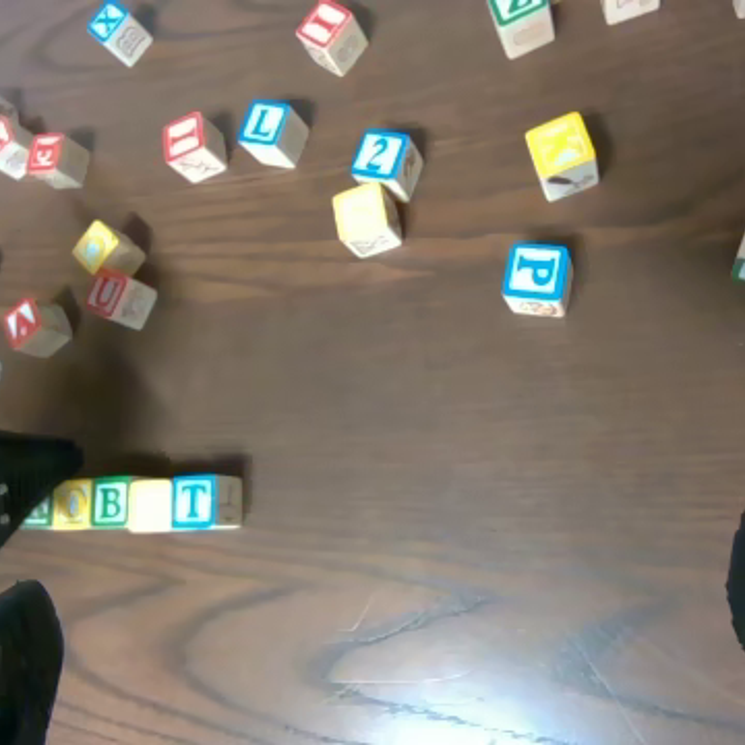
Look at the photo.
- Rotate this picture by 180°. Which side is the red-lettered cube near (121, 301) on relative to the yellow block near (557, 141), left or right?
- right
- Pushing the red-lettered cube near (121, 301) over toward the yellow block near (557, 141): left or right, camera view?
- right
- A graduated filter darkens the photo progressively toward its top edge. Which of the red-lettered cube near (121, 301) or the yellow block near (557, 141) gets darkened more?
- the yellow block
